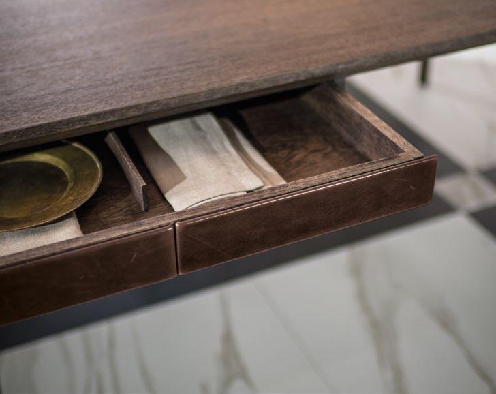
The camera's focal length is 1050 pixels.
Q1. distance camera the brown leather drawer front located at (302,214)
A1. about 5.4 ft

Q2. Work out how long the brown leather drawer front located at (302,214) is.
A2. about 1.4 ft

